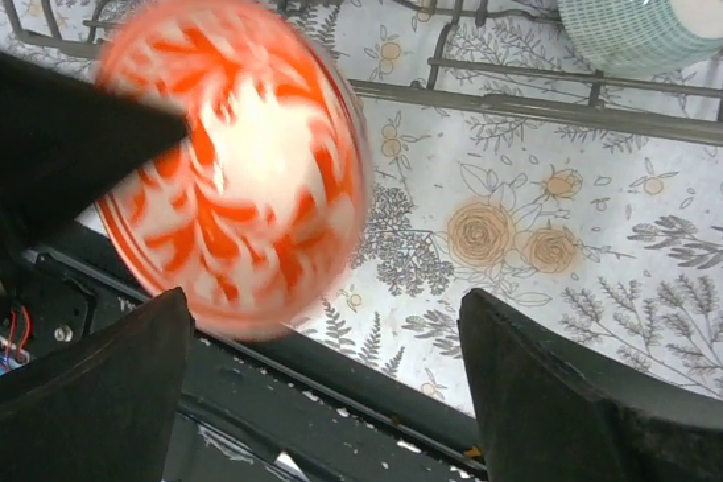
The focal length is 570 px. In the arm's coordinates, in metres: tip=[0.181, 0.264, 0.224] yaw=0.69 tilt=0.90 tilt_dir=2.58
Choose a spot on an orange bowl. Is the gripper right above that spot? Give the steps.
Orange bowl: pixel (232, 222)
Where the gripper would land: (459, 250)
Gap right in the picture ≈ -0.063 m
Gap up in the picture ≈ 0.020 m
Picture right, in the arm's axes = (cos(yaw), sin(yaw)) = (cos(0.69), sin(0.69)) = (0.771, 0.637)
Picture up, in the arm's axes = (-sin(yaw), cos(yaw)) = (-0.637, 0.771)
Move = gap right × picture right + gap up × picture up = -0.063 × (0.771, 0.637) + 0.020 × (-0.637, 0.771) = (-0.061, -0.025) m
New position = tip + move = (0.181, 0.264) + (-0.061, -0.025) = (0.120, 0.239) m
Length of the move = √((-0.061)² + (-0.025)²) = 0.066 m
Lined up (within 0.02 m)? 0.066 ≥ 0.02, so no
